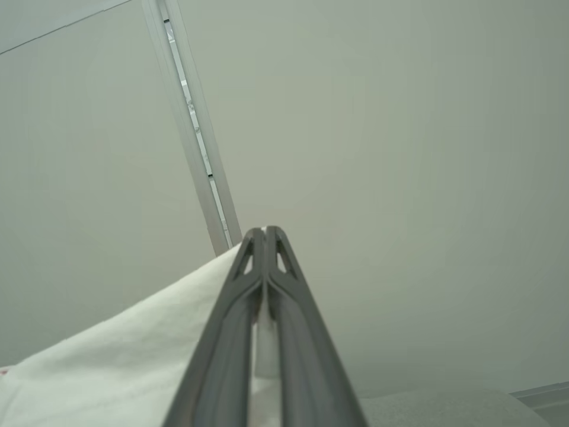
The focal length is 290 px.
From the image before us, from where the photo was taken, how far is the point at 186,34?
0.638m

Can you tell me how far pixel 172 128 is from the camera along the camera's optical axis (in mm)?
677

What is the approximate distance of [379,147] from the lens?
2.239ft

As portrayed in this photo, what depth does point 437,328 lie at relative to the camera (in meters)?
0.753

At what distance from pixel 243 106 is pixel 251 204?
0.230 metres

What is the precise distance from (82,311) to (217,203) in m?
0.488

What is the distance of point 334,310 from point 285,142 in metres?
0.431

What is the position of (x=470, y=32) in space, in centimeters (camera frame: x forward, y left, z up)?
(63.7, -39.1, 38.3)

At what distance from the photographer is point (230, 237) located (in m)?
0.723

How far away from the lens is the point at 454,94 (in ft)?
2.168

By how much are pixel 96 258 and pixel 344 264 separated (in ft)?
2.099

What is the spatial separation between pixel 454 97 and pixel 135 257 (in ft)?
2.765

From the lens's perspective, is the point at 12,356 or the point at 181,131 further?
the point at 12,356

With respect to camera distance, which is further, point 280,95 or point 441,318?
point 441,318

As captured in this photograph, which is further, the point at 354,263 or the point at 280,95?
the point at 354,263

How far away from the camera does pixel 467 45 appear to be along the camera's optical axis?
0.642 meters

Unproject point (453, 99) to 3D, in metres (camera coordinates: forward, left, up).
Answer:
(0.663, -0.365, 0.248)

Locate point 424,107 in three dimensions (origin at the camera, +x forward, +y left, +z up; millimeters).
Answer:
(667, -305, 232)

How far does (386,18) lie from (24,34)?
0.856m

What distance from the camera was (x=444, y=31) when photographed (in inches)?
25.10

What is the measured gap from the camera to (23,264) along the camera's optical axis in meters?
0.722
